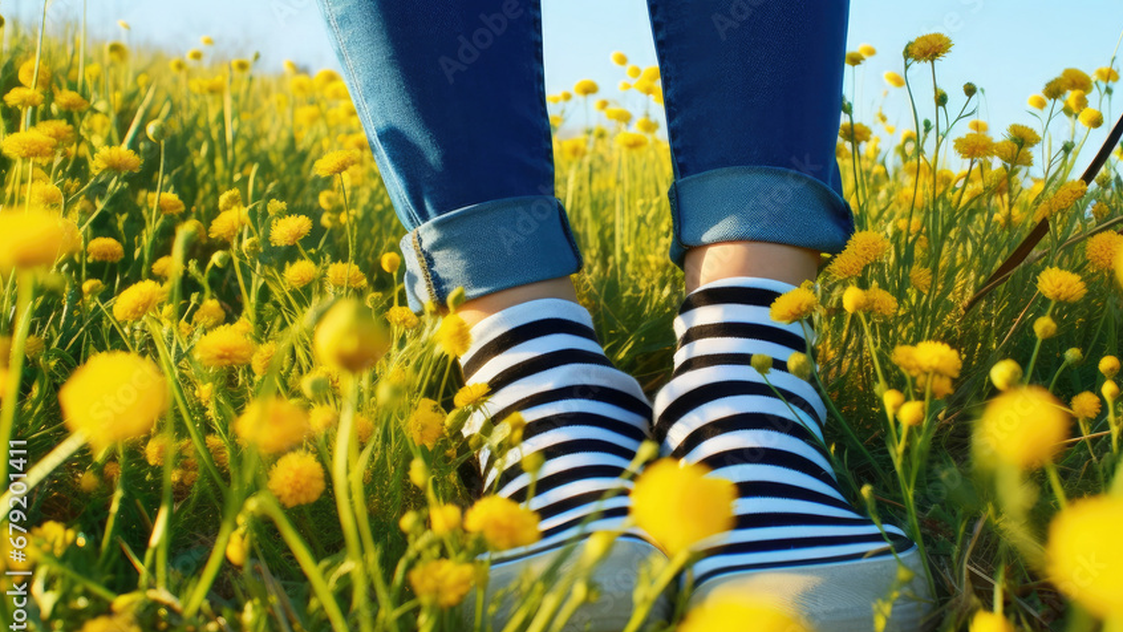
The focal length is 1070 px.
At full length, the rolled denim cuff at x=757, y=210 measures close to 144 millimeters.
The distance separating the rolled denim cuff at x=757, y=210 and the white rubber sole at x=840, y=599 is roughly 329 millimeters.
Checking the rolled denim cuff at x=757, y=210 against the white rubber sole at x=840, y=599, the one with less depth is the white rubber sole.
